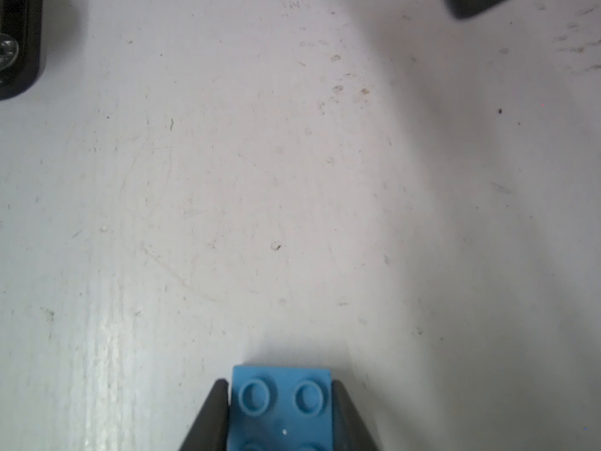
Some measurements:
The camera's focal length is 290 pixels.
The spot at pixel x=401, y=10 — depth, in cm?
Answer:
19 centimetres
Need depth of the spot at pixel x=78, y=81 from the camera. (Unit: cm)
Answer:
15 centimetres
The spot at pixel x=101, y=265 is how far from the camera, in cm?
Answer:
12 centimetres
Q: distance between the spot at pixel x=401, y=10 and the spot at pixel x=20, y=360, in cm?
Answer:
26 centimetres
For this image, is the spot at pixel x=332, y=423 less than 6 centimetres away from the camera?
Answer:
no
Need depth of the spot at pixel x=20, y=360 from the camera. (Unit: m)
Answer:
0.10 metres
